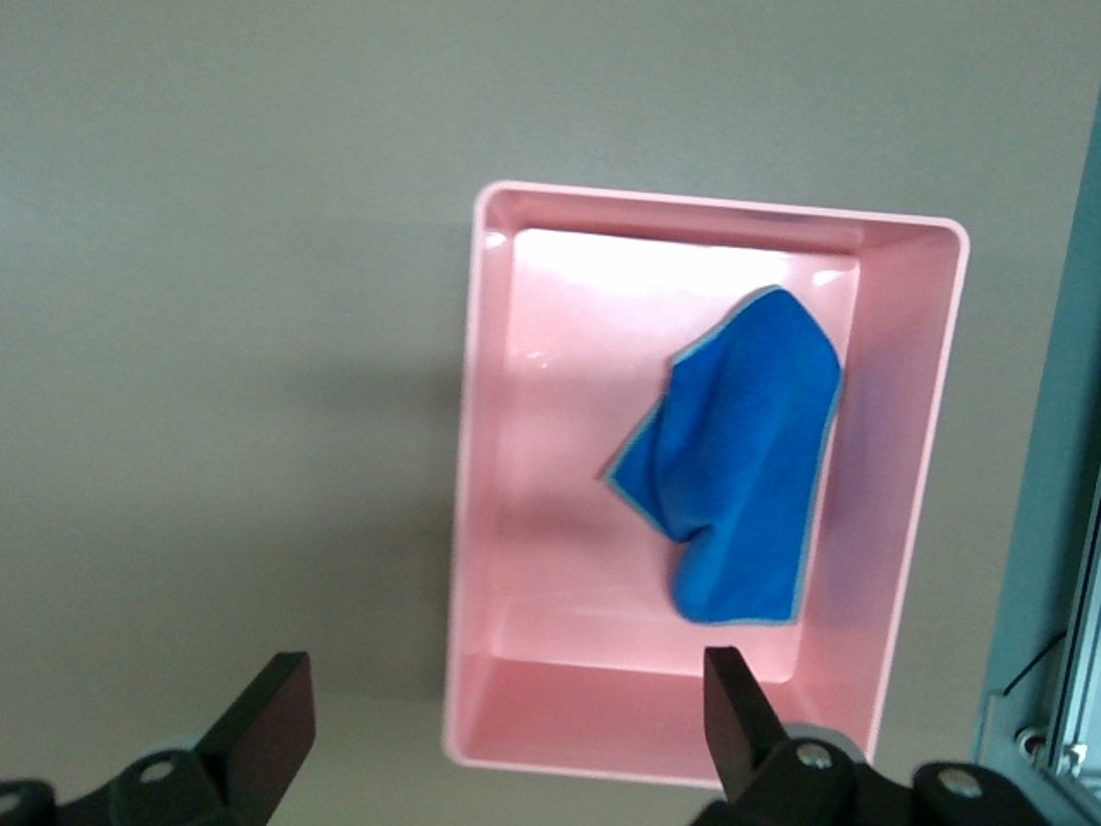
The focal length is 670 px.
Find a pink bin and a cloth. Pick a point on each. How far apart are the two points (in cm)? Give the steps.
Pink bin: at (468, 517), depth ≈ 37.1 cm
Cloth: at (740, 456), depth ≈ 38.4 cm
Offset in the image plane ≈ 15.8 cm
Depth offset = 38.4 − 37.1 = 1.3 cm
Straight-line distance = √(offset in the image plane² + depth offset²) = √(15.8² + 1.3²) = 15.9 cm
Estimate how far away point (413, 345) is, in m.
0.442
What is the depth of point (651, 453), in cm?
44.1
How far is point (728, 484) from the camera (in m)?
0.382
